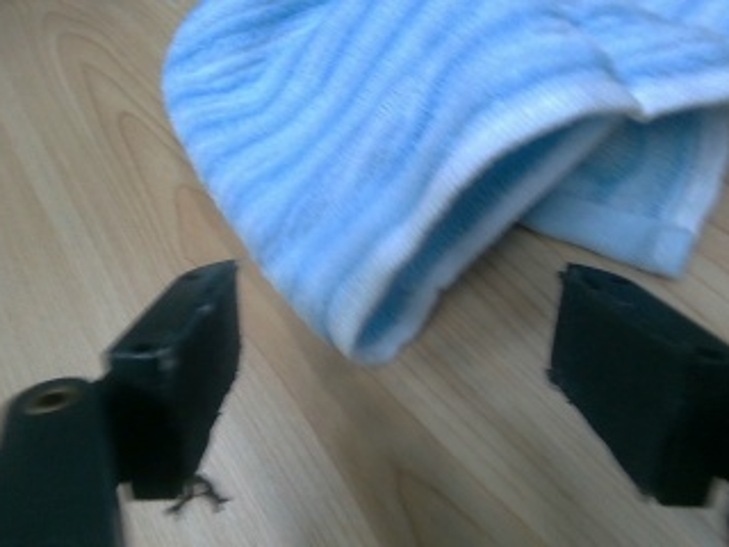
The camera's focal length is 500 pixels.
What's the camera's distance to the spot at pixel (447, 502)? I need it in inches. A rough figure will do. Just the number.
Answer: 5
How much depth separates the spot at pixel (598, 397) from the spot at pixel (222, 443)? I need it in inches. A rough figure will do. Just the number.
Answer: 2
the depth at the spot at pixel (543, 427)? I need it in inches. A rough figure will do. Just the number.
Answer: 5
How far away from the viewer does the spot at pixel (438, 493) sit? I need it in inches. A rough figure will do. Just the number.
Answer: 5
